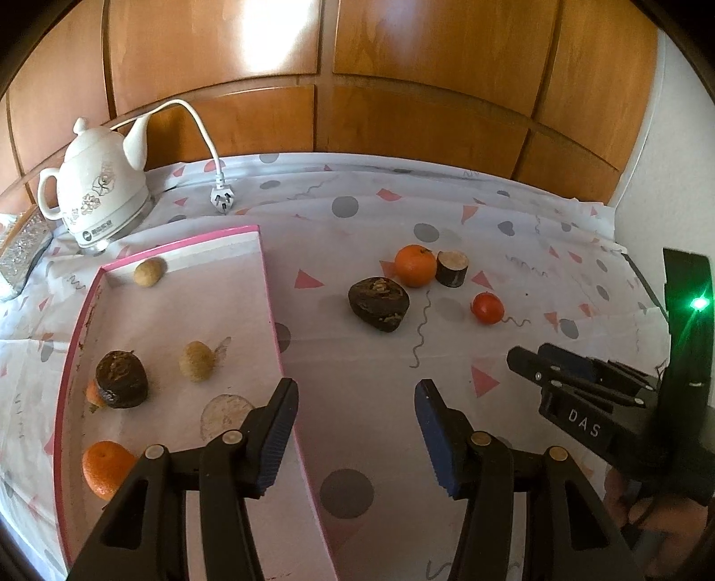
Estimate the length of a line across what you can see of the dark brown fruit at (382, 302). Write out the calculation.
Actual size ≈ 4.7 cm
Edge pixels: (352, 285), (404, 316)
Size in pixels = √((404 − 352)² + (316 − 285)²) = 61 px
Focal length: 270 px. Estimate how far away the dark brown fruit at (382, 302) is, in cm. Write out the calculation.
Depth = focal length × actual size ÷ size in pixels = 270 × 4.7 ÷ 61 = 20.8 cm
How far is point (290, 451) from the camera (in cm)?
14.4
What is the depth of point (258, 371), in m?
0.175
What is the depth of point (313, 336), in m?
0.201
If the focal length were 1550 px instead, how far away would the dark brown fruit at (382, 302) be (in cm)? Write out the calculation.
Depth = focal length × actual size ÷ size in pixels = 1550 × 4.7 ÷ 61 = 119.4 cm
